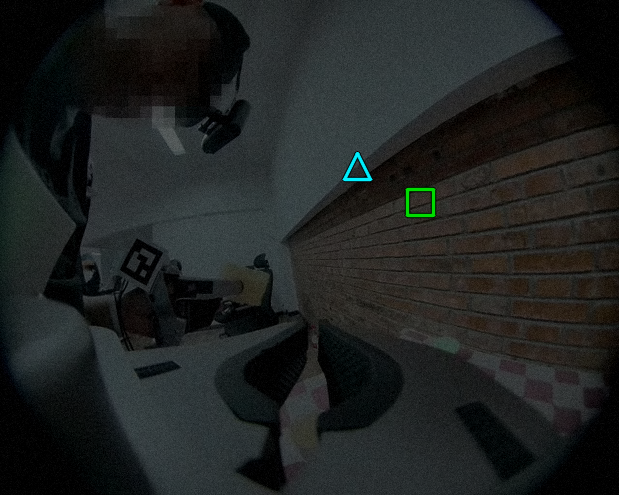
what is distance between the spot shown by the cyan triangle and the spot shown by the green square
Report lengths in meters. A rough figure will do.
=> 0.3 m.
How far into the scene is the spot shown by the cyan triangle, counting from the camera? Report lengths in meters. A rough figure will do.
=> 0.5 m.
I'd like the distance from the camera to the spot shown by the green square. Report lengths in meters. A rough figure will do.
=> 0.4 m.
